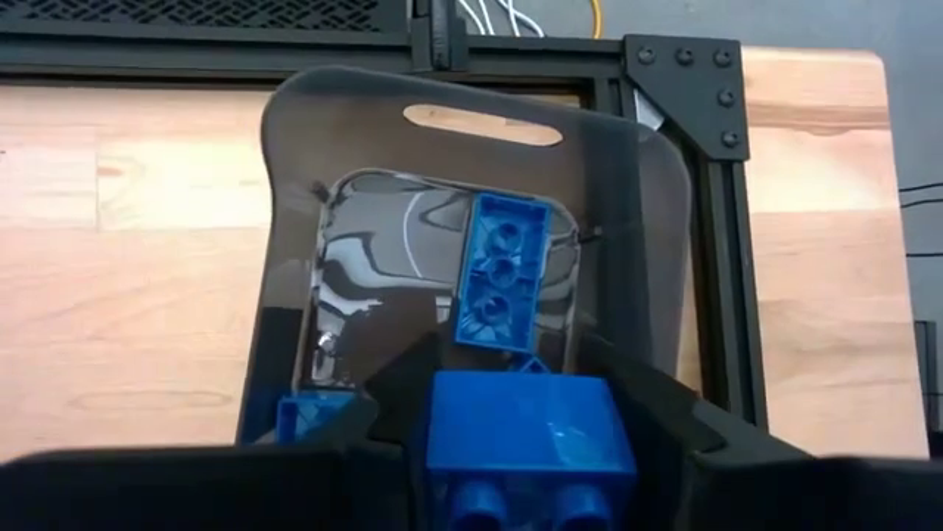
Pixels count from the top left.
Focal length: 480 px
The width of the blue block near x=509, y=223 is 3 cm.
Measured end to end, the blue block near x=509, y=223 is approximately 6 cm.
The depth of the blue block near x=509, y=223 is 20 cm.
